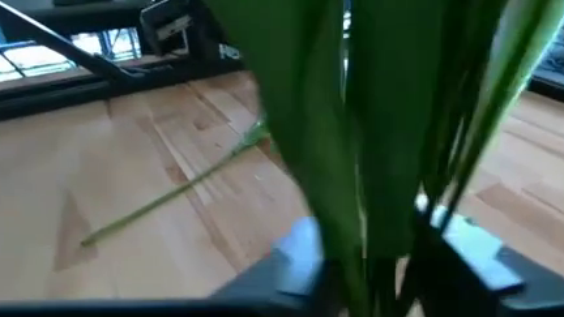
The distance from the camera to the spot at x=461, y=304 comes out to 6.8 centimetres.
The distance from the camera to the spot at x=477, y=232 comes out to 7.8 centimetres.
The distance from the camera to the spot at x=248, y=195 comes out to 43.0 centimetres.
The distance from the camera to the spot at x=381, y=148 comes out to 7.5 centimetres.
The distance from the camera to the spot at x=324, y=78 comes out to 7.1 centimetres.
